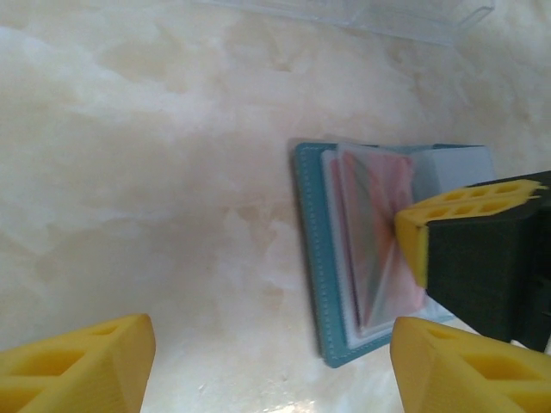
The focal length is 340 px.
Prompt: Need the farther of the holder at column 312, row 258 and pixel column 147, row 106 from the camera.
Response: The holder at column 312, row 258.

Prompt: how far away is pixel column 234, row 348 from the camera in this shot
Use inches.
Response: 5.4 in.

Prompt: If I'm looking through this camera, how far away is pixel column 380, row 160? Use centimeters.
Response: 18.2 cm.

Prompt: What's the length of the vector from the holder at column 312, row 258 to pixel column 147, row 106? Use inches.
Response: 3.7 in.

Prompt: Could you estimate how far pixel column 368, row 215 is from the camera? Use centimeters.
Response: 17.0 cm.

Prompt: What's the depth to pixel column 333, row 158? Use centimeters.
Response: 16.5 cm.

